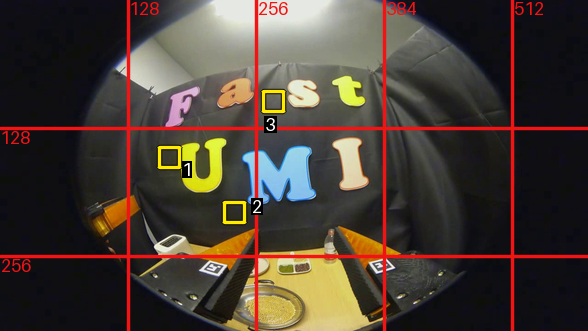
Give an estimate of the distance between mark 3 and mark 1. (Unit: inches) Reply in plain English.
Looks like 29.2 in.
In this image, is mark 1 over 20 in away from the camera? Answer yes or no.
yes
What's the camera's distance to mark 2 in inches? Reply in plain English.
Close to 28.0 in.
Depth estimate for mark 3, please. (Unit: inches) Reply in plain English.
Roughly 29.6 in from the viewpoint.
